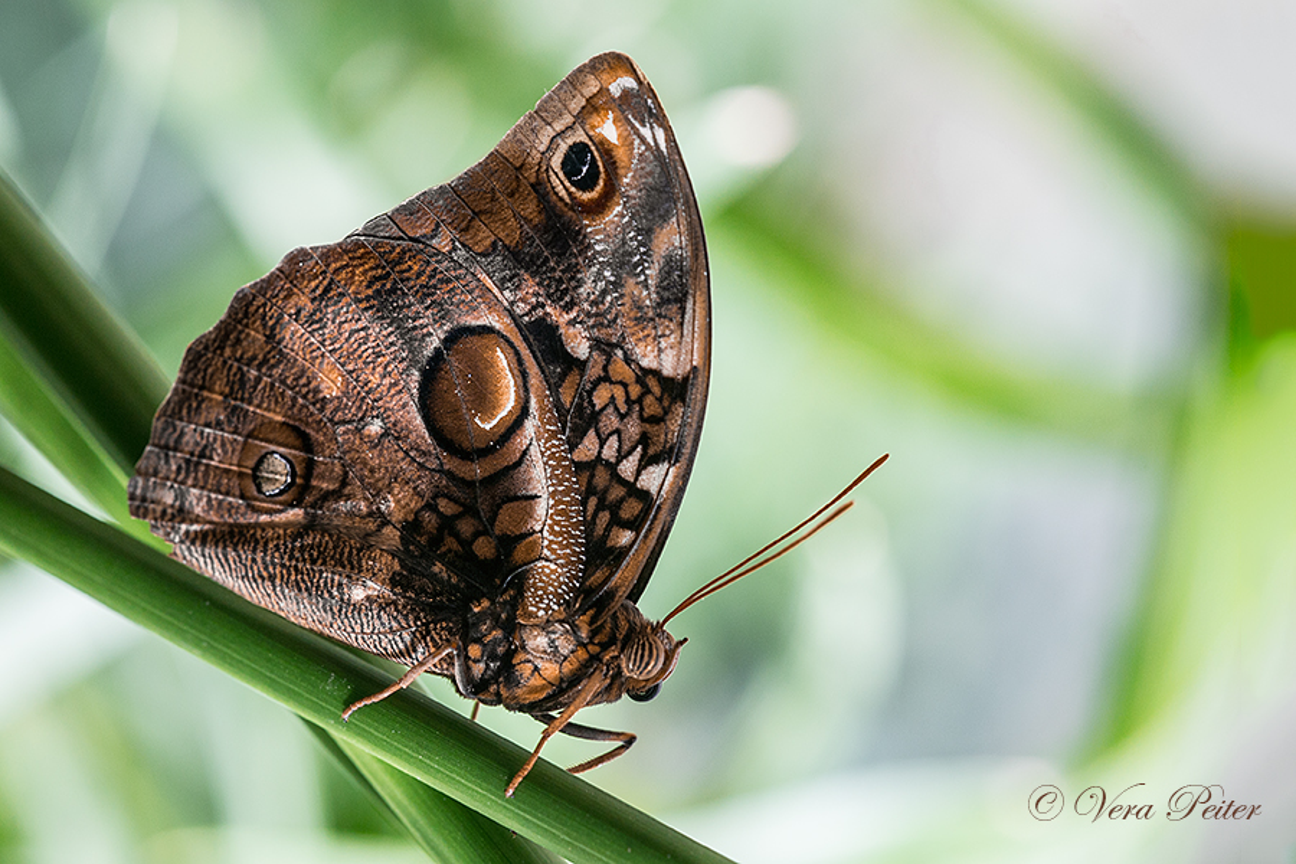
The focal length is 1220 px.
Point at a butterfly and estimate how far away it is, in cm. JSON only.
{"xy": [468, 422], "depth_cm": 12.7}
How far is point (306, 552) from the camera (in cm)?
12.1
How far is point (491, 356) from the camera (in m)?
0.13
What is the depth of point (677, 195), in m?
0.13
